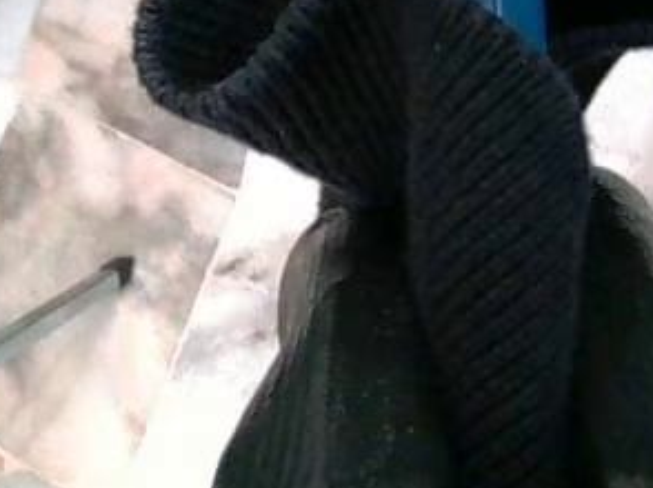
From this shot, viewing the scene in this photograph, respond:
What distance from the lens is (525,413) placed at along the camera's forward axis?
5.8 centimetres

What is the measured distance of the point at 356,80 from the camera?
0.068 meters

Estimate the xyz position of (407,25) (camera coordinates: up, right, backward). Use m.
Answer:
(0.016, 0.006, -0.063)

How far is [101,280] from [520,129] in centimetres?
90.0

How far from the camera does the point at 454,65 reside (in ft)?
0.197

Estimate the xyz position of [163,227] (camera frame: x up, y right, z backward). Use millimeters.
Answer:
(17, -166, -947)

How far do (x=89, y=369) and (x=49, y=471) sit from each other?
100mm

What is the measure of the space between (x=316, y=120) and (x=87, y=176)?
0.956 m

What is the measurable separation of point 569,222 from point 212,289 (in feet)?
2.821

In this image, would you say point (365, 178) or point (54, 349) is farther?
point (54, 349)

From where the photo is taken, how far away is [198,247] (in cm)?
92.9

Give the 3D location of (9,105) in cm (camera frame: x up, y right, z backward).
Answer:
(15.9, -35.9, -104.8)

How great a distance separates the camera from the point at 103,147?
0.996 m

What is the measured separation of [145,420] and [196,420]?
52mm

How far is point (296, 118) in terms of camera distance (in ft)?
0.231

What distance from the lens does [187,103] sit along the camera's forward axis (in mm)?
72

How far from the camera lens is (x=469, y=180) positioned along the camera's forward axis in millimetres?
60

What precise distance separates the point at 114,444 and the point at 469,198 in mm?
871

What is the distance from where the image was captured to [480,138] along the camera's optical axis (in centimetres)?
5.9

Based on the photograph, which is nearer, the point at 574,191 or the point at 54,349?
the point at 574,191

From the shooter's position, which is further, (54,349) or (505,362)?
(54,349)
